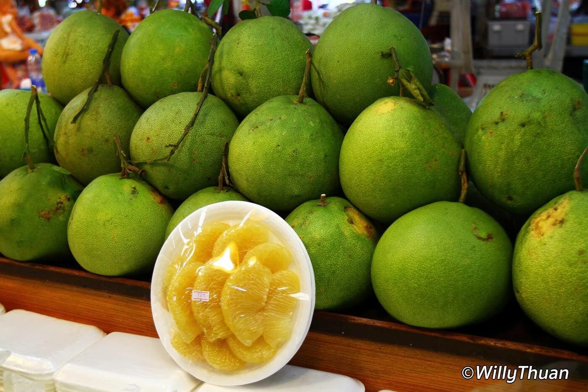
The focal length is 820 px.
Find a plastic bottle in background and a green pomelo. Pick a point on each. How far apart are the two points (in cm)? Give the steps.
Plastic bottle in background: pixel (35, 70), depth ≈ 233.9 cm
Green pomelo: pixel (443, 267), depth ≈ 86.1 cm
Gap in the image plane ≈ 99.7 cm
Depth gap = 233.9 - 86.1 = 147.8 cm
Straight-line distance = sqrt(gap in the image plane^2 + depth gap^2) = sqrt(99.7^2 + 147.8^2) = 178.3 cm
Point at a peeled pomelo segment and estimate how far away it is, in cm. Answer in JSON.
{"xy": [214, 293], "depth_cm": 89.3}
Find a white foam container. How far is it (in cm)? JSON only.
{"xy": [297, 266], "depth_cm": 89.7}
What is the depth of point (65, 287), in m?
1.12
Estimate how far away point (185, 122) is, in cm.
106.3
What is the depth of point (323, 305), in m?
0.95
